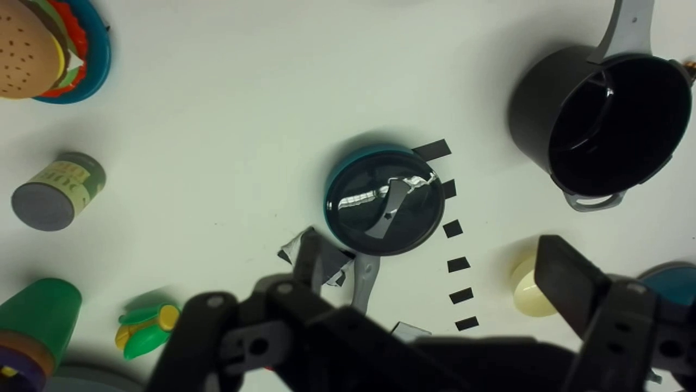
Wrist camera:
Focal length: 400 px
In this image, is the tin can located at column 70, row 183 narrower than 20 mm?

no

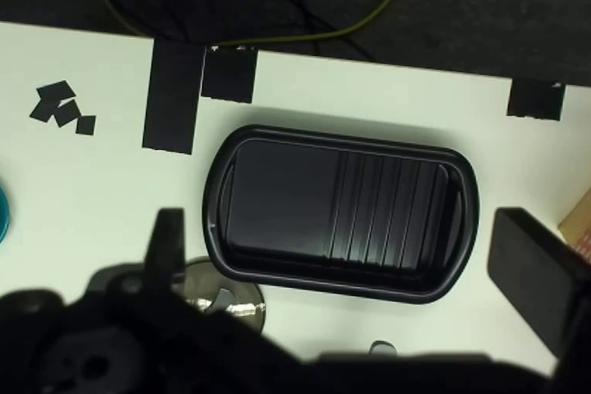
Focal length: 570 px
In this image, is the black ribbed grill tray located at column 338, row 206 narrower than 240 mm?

yes

